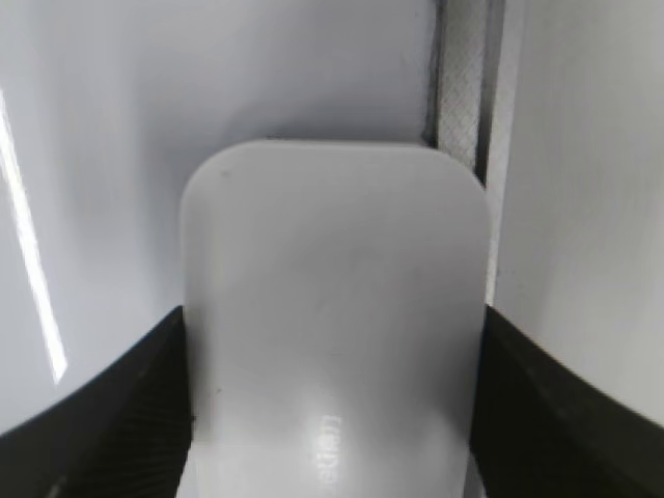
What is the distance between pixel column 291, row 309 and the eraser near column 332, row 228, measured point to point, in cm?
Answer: 1.8
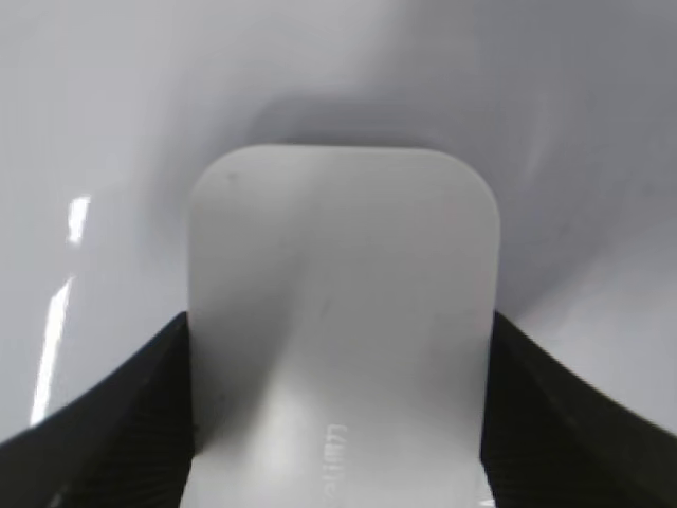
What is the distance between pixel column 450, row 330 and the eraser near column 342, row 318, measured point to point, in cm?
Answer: 2.1
